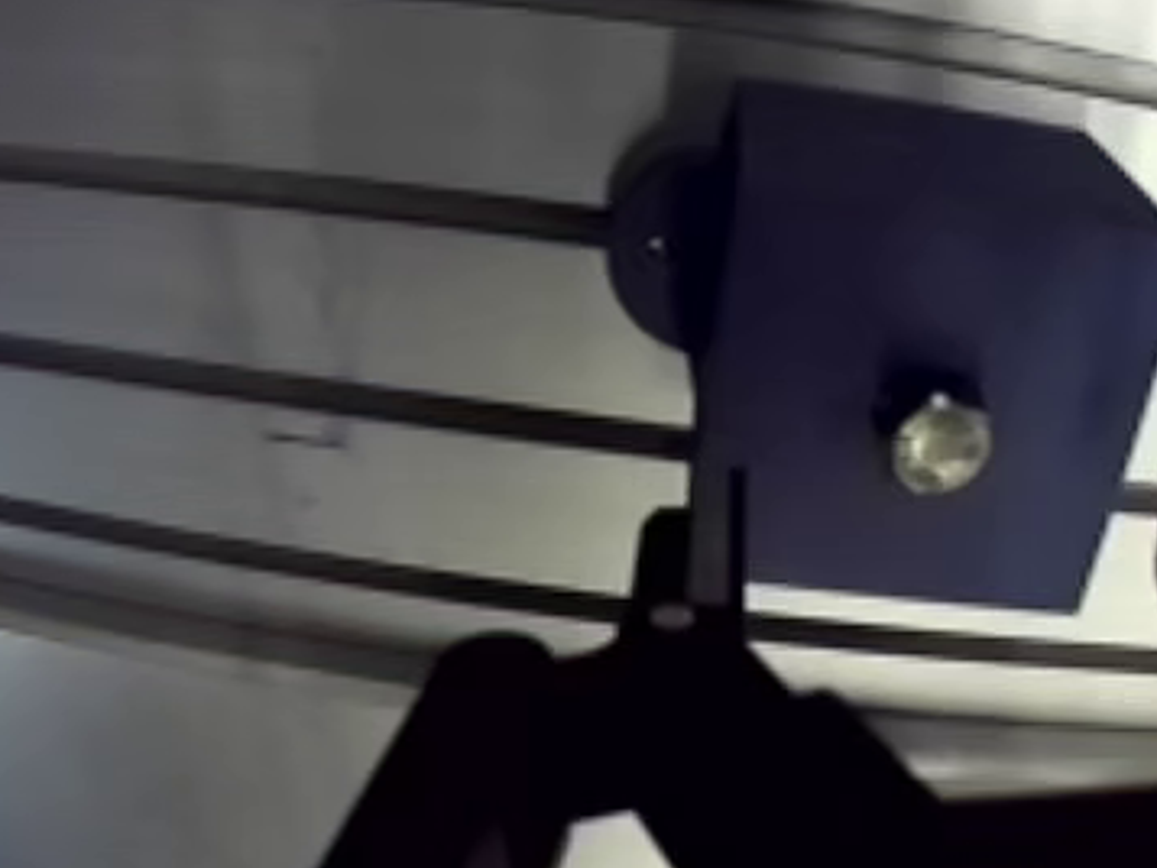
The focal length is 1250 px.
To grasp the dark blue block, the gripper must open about 75 mm.
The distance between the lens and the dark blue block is 195 mm.
